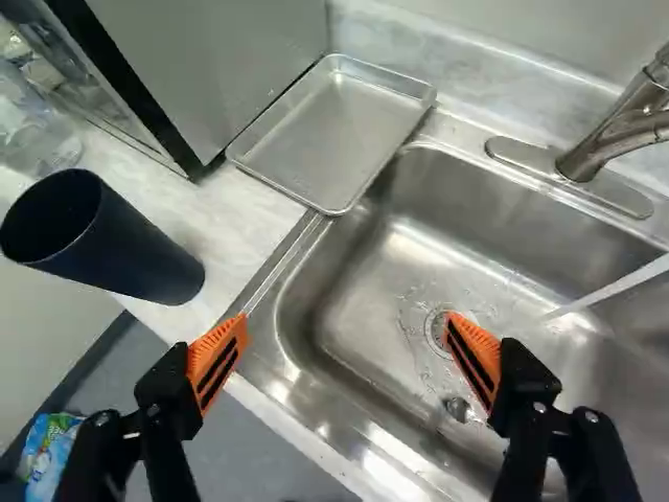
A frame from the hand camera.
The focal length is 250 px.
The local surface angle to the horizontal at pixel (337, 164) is 3°.
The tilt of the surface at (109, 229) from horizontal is 86°.
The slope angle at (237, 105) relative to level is 89°.
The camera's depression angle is 65°.
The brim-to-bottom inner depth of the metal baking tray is 2.2 centimetres.
